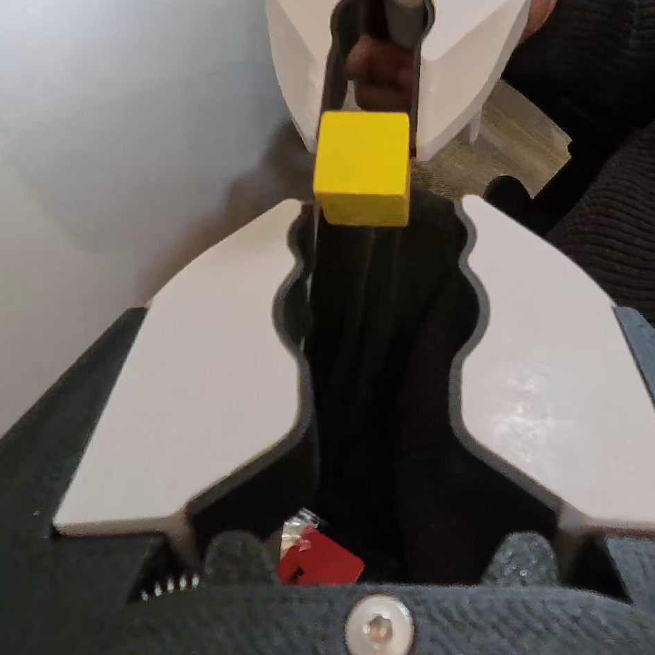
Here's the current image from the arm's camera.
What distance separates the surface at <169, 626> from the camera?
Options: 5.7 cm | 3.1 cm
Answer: 5.7 cm
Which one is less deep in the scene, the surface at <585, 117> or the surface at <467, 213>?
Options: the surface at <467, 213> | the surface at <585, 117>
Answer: the surface at <467, 213>
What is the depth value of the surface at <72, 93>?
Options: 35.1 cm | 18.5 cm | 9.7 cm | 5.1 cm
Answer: 18.5 cm
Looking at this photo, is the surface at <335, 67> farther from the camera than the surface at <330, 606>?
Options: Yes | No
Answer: Yes
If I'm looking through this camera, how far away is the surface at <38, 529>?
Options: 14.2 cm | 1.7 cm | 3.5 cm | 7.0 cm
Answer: 7.0 cm
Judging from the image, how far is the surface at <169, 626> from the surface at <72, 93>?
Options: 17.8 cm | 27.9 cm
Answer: 17.8 cm
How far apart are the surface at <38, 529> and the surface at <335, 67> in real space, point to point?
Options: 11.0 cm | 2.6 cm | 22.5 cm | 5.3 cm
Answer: 11.0 cm
